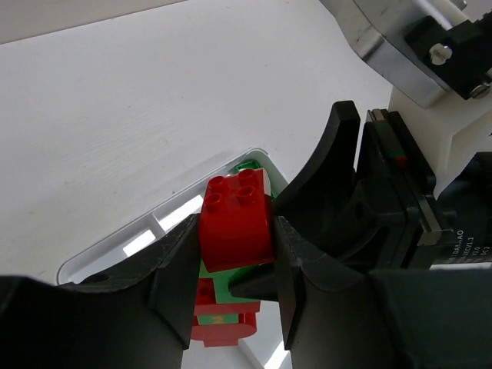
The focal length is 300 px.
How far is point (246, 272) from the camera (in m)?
0.185
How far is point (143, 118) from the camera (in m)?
0.398
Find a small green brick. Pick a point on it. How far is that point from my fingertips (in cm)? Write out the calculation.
Where the fingertips would meet: at (236, 221), depth ≈ 14.9 cm
Small green brick: at (227, 318), depth ≈ 22.2 cm
Forward = object depth − fingertip depth = 22.2 − 14.9 = 7.3 cm
Right of the fingertips ≈ -0.9 cm
Down from the fingertips ≈ 8.0 cm
Distance = √(forward² + right² + down²) = √(7.3² + (-0.9)² + 8.0²) = 10.9 cm
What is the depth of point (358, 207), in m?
0.127
